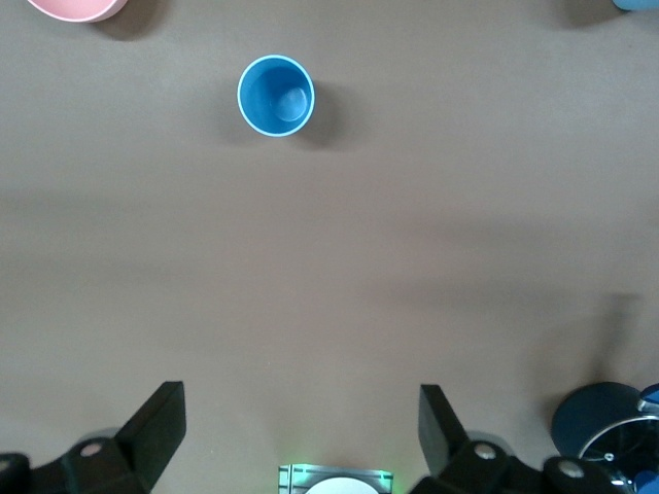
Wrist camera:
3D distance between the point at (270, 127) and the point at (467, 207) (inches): 11.0
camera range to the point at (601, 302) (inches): 22.5
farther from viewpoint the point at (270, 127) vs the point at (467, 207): point at (467, 207)
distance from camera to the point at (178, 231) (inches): 22.0
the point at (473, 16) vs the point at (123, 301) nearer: point at (473, 16)
